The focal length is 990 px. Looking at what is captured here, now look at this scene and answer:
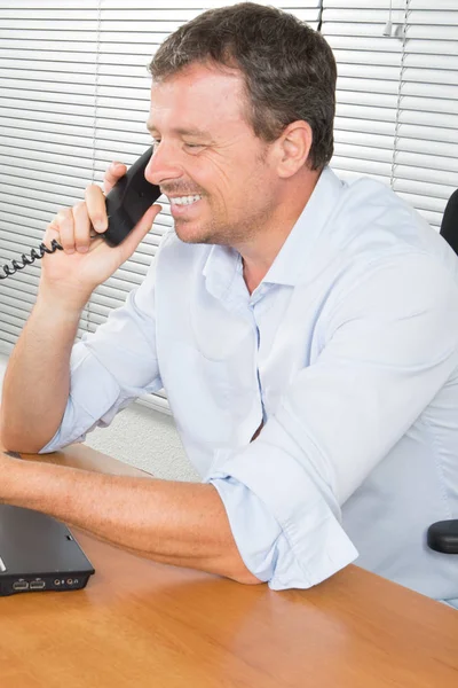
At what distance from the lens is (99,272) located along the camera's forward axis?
1.68 m

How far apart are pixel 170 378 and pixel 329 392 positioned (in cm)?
47

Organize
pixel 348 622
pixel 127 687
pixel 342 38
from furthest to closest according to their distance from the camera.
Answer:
pixel 342 38 → pixel 348 622 → pixel 127 687

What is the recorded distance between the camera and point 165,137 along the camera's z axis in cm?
153

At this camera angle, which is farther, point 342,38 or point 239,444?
point 342,38

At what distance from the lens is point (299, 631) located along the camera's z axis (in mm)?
1002

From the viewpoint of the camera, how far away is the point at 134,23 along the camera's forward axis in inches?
149

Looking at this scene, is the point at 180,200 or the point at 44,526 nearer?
the point at 44,526

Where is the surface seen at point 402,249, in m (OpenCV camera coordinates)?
(0.24, -0.13, 1.39)

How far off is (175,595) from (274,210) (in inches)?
28.4

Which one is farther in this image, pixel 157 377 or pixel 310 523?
pixel 157 377

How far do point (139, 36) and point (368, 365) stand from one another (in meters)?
2.83

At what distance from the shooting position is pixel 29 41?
14.1ft

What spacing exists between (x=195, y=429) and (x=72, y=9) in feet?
9.54

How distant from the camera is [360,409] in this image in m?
1.23

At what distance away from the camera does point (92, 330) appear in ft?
13.5

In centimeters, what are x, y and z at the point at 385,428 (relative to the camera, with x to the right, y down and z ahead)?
(20, 11, 125)

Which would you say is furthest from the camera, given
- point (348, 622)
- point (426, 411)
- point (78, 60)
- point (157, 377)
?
point (78, 60)

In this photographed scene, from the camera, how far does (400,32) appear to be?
2930 millimetres

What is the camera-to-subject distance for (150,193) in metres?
1.68

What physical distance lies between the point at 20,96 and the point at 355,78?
187 cm

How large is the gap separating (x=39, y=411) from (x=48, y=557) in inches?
19.7

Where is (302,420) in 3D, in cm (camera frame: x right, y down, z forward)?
(9, 9, 119)
